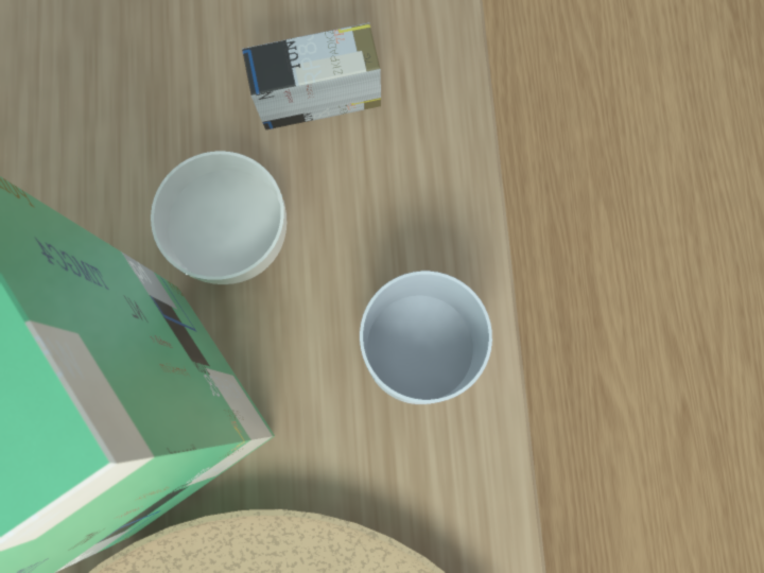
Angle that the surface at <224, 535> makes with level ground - 34 degrees
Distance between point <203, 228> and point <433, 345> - 133 millimetres
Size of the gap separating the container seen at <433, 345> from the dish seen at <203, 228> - 57 millimetres
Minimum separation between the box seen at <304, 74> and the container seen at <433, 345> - 103 millimetres
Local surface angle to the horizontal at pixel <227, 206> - 0 degrees
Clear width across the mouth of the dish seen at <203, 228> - 62 millimetres
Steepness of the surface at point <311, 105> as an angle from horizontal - 90 degrees
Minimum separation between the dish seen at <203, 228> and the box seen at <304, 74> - 24 millimetres
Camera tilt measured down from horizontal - 80 degrees
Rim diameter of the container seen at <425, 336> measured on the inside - 54 millimetres
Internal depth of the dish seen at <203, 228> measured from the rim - 19 millimetres
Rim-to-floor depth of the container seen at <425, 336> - 54 millimetres
